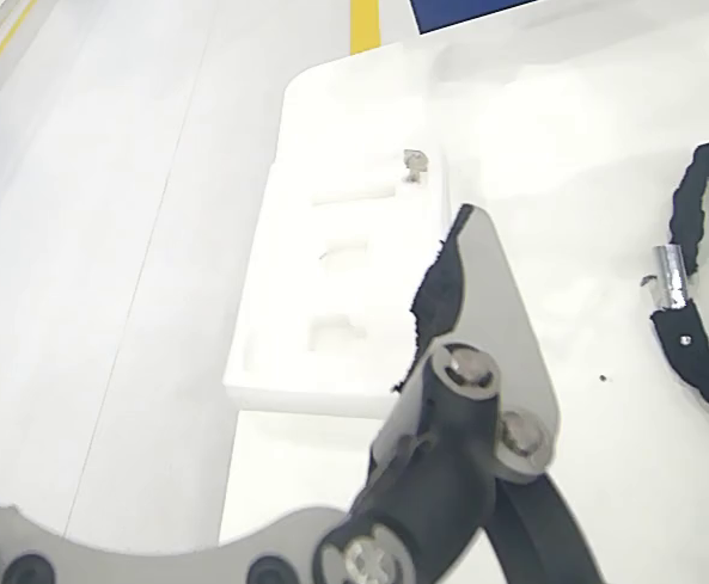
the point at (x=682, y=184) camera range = 58 centimeters
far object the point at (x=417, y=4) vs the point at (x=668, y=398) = The point at (x=417, y=4)
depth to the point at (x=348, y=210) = 66 centimeters
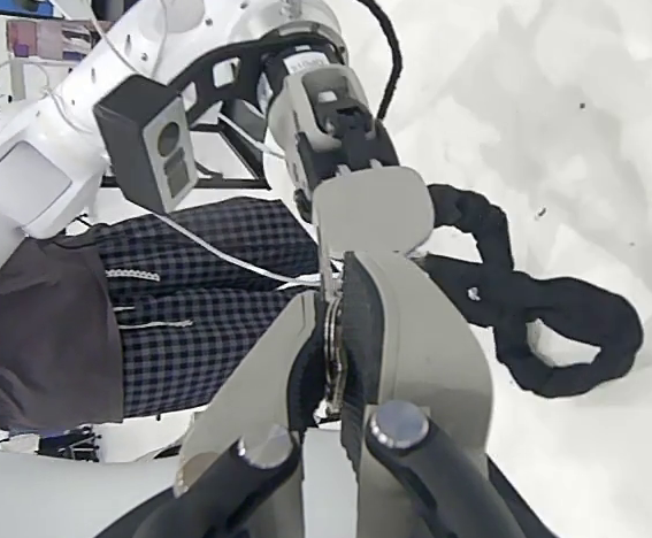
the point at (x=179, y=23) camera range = 41 centimeters
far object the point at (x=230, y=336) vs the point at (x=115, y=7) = The point at (x=115, y=7)
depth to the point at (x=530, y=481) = 45 centimeters
